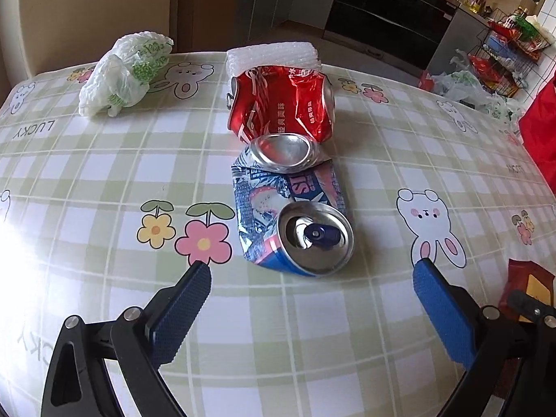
Would the crushed blue can located at <292, 224> turn out too wide for fingers spreading to 180 millimetres?
Answer:
Nope
Assuming the crushed red can located at <272, 99> stays put, should the crushed blue can located at <292, 224> be carried down or up in the picture to reach it?
Answer:
Up
